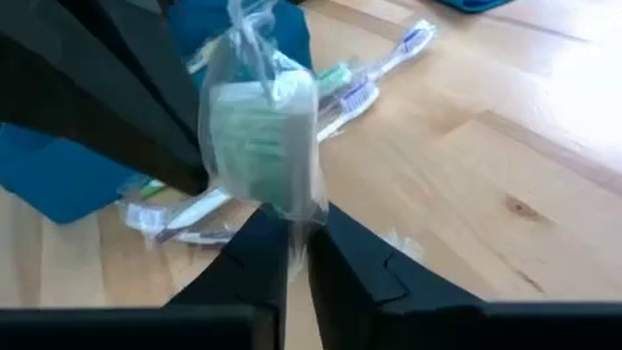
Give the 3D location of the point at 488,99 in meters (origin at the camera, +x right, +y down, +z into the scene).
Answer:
(0.114, -0.050, 0.291)

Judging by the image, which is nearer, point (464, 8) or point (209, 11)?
point (464, 8)

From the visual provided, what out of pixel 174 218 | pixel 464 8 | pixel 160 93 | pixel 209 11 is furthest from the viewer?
pixel 209 11

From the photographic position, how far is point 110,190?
12.36 inches

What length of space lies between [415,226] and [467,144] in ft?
0.220

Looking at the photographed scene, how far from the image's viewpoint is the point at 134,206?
28.8cm

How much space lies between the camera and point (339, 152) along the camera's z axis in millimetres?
293

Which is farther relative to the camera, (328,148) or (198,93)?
(328,148)

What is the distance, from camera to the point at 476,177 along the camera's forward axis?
24.7cm

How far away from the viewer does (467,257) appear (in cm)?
21.4

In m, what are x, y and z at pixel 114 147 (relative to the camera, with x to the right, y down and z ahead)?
(-0.043, -0.006, 0.091)

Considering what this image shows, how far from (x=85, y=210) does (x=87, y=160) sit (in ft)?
0.154

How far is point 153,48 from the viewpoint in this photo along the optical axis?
88 mm

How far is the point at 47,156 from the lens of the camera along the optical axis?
10.85 inches

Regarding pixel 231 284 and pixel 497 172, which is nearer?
pixel 231 284

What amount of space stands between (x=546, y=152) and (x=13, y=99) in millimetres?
249

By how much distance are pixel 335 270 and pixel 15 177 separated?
0.931 ft

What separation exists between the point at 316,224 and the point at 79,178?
10.38 inches

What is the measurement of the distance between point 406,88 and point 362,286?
277 millimetres

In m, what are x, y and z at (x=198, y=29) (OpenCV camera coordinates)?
(-0.115, -0.149, 0.428)

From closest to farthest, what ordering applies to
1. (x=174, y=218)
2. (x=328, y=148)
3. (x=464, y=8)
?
(x=174, y=218), (x=328, y=148), (x=464, y=8)

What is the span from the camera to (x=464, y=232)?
224mm

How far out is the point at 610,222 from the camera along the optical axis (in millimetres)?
209
